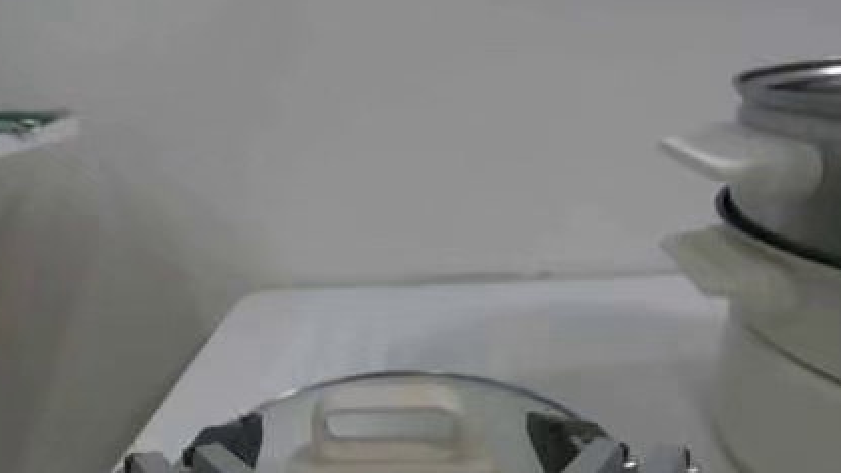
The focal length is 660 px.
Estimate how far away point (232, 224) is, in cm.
72.2
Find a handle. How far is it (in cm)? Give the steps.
Pixel: (769, 168)
Endpoints: (664, 140), (817, 182)
Apparent size = √((817 − 664)² + (182 − 140)²) = 159 px
Physical size ≈ 7.7 cm
Depth = focal length × physical size / apparent size = 660 × 7.7 / 159 = 32.0 cm
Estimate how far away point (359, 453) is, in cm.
37.8
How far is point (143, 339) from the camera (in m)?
0.777
